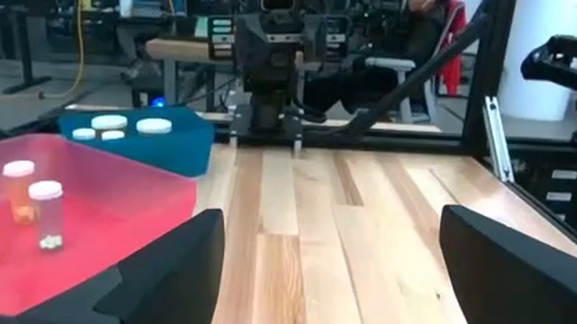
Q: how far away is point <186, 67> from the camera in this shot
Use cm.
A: 236.2 cm
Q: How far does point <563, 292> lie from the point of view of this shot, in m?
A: 0.064 m
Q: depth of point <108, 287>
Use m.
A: 0.068 m
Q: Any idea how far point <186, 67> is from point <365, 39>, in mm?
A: 945 mm
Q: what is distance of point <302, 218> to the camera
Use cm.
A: 53.5 cm
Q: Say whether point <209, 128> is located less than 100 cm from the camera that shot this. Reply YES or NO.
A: YES
